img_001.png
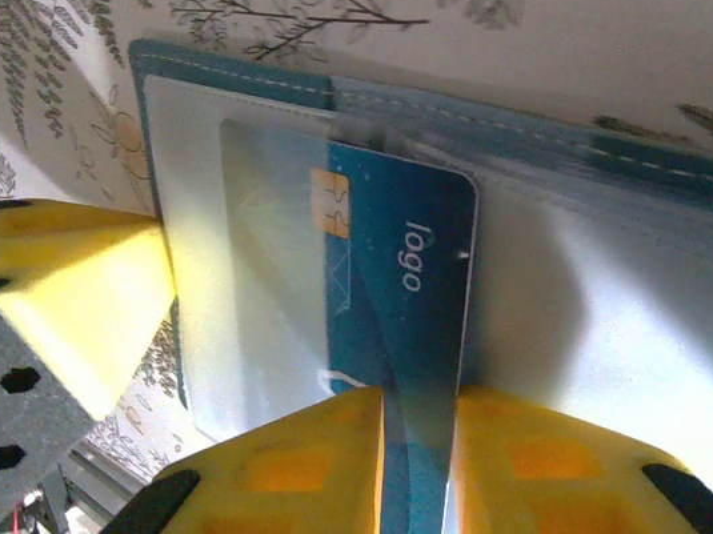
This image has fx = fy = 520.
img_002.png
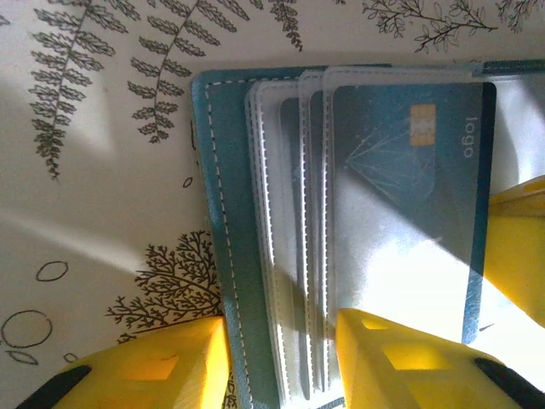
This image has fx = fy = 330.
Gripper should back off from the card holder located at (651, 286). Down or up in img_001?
down
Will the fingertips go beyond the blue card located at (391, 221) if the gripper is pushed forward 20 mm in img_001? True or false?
true
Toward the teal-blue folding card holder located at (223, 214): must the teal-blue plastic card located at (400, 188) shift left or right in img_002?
left
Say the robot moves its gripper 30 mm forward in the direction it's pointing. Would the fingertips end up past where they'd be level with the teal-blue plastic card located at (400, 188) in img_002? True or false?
true
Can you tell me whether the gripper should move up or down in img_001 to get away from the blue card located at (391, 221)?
down
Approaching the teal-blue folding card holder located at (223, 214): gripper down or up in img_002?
up
